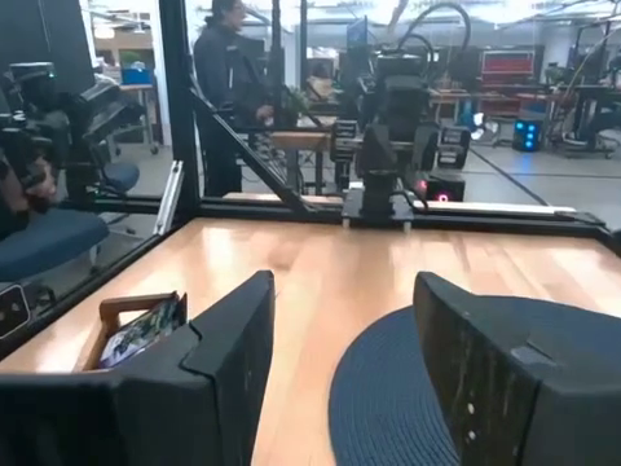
<question>In this image, which is closer: pixel 399,202 or pixel 506,56?</question>
<answer>pixel 399,202</answer>
<question>In this photo, does pixel 537,96 lie less than 6 m from the point the shot was taken from?</question>
<answer>yes</answer>
<question>Estimate the true distance between pixel 506,56 and pixel 20,258. [m]</question>
<answer>4.94 m</answer>
<question>How far from the camera would you say pixel 0,343 is? [m]</question>
<answer>0.41 m</answer>
<question>Tell me the distance between the camera and pixel 20,258. [m]</question>
<answer>1.38 m</answer>
<question>Report the depth value at pixel 599,194. [m]</question>
<answer>3.69 m</answer>
<question>Kindly provide the distance between pixel 370,272 and pixel 399,202. [m]</question>
<answer>0.25 m</answer>
<question>distance camera pixel 370,272
[m]</question>
<answer>0.58 m</answer>
